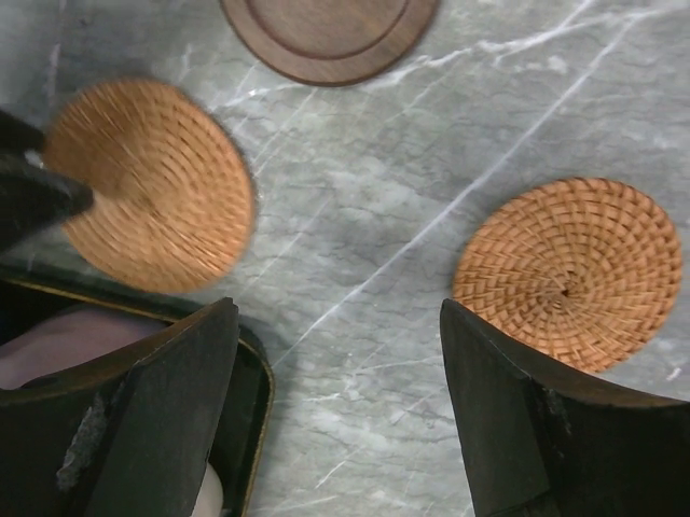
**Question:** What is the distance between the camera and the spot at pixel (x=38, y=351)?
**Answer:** 16.8 centimeters

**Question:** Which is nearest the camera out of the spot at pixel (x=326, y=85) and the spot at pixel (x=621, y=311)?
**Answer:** The spot at pixel (x=326, y=85)

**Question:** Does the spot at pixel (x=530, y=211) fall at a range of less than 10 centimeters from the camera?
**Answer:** No

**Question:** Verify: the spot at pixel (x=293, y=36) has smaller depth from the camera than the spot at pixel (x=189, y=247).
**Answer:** Yes

